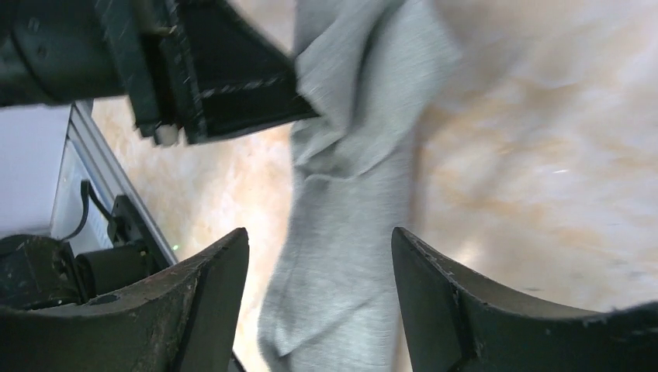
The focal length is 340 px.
To reach the cloth at 375,50, the hand has to go right.
The cloth at 375,50 lies ahead of the gripper tips, along the gripper axis, by 0.077 m.
